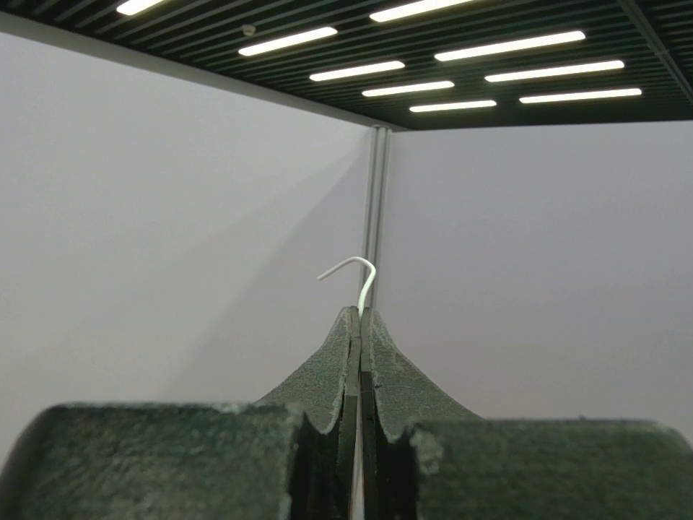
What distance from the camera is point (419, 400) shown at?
79mm

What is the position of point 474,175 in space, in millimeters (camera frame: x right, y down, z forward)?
(251, -164, 908)

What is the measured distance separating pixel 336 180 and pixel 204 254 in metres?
0.329

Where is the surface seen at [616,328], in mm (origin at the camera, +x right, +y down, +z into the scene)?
(437, 112, 738)

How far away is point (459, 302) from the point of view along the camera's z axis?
36.03 inches

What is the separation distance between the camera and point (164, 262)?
73.6cm

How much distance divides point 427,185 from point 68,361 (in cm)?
70.5

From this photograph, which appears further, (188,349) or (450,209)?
(450,209)

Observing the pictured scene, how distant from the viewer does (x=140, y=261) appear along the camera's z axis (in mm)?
708

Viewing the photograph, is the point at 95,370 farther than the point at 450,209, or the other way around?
the point at 450,209

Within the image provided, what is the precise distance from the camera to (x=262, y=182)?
2.788 ft

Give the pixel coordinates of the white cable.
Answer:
(372, 274)

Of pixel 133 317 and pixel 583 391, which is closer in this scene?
pixel 133 317

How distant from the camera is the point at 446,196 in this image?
0.946 metres

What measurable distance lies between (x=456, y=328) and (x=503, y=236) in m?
0.201

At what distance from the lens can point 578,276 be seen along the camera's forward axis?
2.554 ft

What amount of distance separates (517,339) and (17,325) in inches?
30.31

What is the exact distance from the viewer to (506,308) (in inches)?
33.65
